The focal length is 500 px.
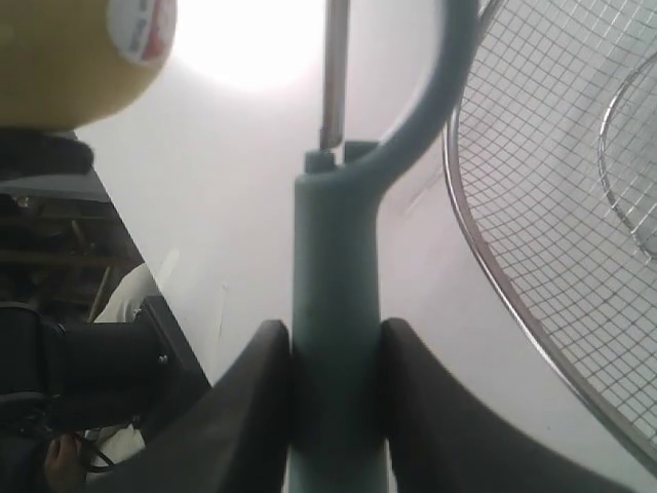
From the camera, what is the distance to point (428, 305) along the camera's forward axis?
0.986 ft

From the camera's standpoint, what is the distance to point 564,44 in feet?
0.790

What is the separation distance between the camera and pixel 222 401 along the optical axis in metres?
0.083

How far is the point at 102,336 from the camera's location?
1.497ft

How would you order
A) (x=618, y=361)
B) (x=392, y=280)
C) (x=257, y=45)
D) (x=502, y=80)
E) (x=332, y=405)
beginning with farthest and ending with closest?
(x=257, y=45)
(x=392, y=280)
(x=502, y=80)
(x=618, y=361)
(x=332, y=405)

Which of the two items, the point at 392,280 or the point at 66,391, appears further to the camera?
the point at 66,391

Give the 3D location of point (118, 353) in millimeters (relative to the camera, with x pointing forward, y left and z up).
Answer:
(454, 186, -115)

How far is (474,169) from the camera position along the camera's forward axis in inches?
11.53

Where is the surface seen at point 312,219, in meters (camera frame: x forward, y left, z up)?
(0.103, 0.003, 0.001)

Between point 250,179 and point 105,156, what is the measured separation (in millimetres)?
347

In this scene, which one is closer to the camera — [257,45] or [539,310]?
[539,310]

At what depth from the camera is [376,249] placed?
0.361 feet

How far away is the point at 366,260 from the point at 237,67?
43.3 cm

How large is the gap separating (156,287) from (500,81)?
0.420 m

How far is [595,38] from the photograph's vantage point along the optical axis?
9.37 inches

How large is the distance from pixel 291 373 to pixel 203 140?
447 millimetres

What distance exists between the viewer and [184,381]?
1.481 ft
